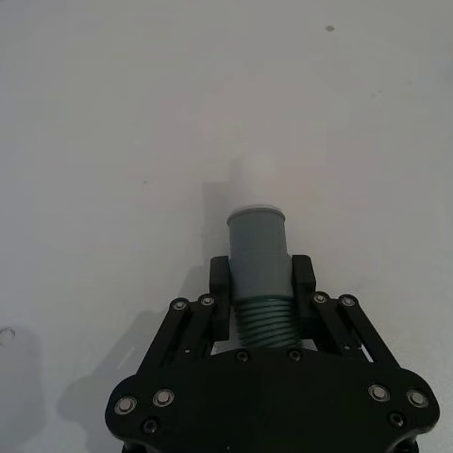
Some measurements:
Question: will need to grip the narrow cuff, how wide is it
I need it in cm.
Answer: Looks like 2.4 cm.

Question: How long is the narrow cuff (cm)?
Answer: My estimate is 3.9 cm.

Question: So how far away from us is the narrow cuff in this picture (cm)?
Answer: That's 15.3 cm.

